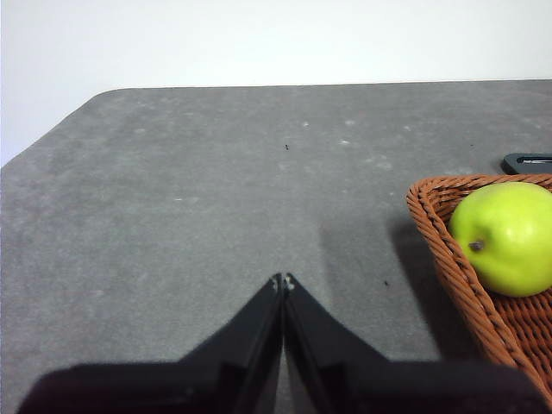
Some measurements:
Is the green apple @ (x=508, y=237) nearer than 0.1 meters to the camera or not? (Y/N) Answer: N.
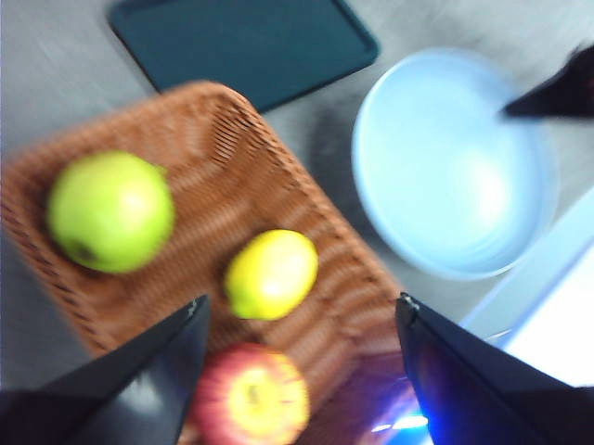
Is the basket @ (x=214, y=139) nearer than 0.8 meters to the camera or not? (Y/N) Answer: Y.
